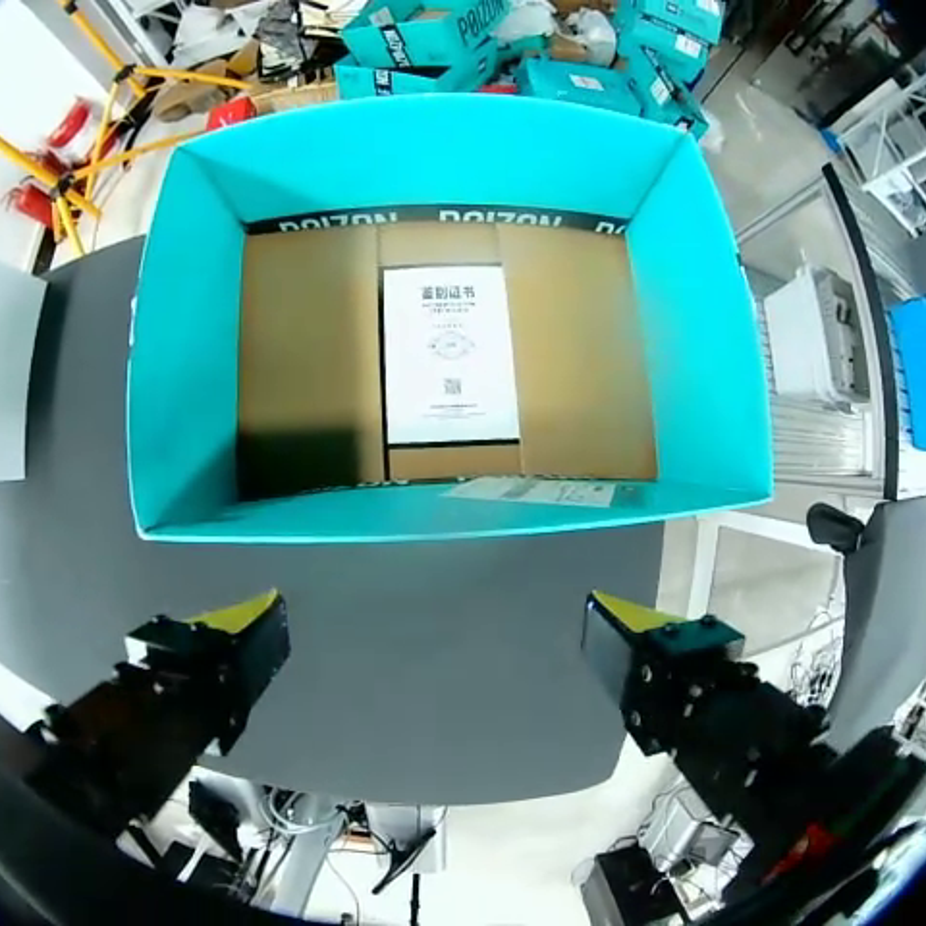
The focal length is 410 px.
Edge to edge, the paper sheet spans 4.4 inches.
